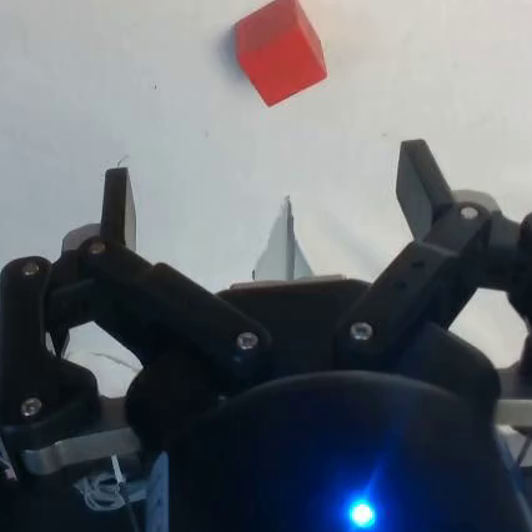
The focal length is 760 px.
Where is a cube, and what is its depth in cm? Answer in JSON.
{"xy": [281, 48], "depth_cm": 52.0}
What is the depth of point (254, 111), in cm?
62.2
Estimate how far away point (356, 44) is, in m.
0.57
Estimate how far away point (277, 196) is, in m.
0.69
